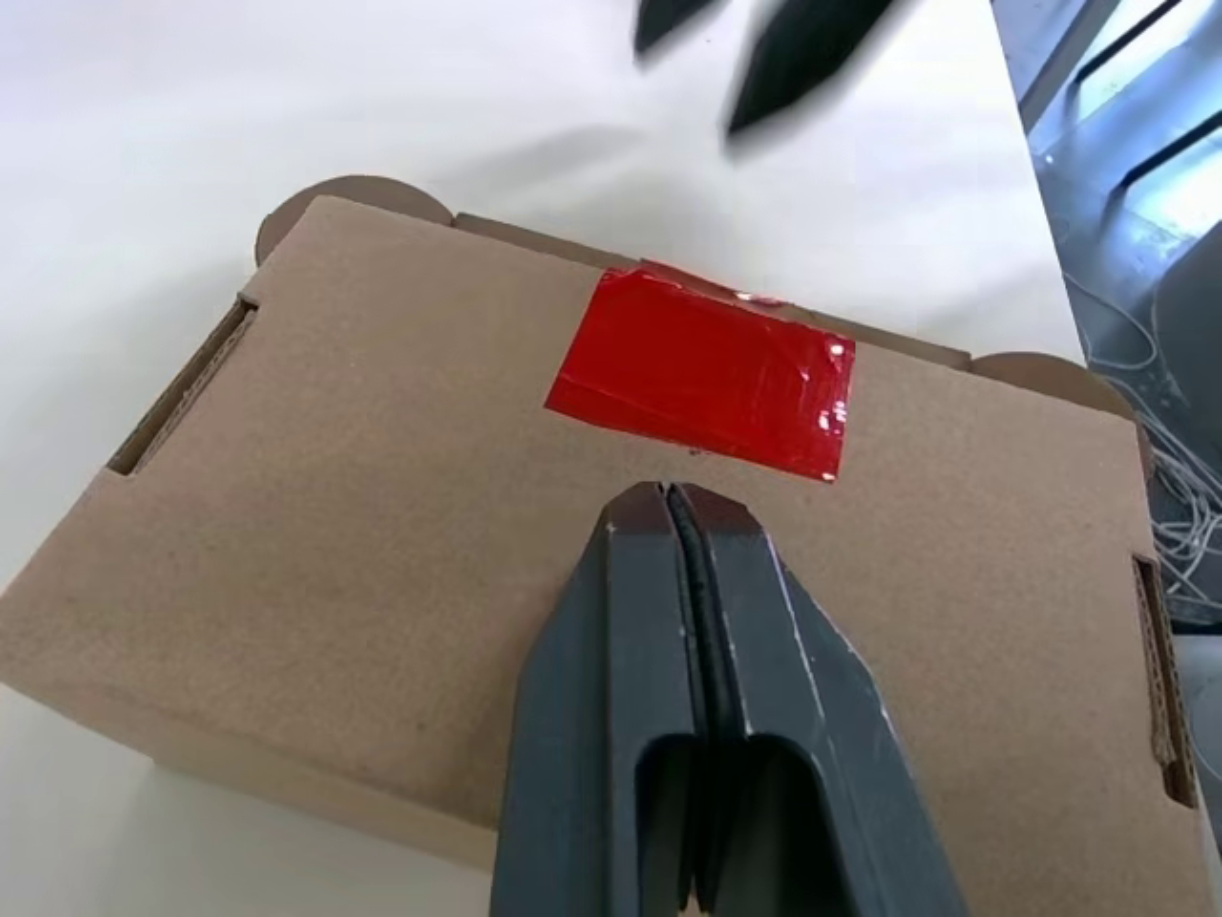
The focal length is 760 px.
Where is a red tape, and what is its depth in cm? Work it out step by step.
Position in the image: (701, 369)
Edge pixels: (578, 333), (848, 400)
Apparent span = sqrt((848 - 578)**2 + (400 - 333)**2) = 278 px
Physical span ~ 4.5 cm
Distance from the camera = focal length * physical span / apparent span = 760 * 4.5 / 278 = 12.3 cm
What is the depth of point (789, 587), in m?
0.07
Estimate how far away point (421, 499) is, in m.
0.10
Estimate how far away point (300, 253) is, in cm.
12.7
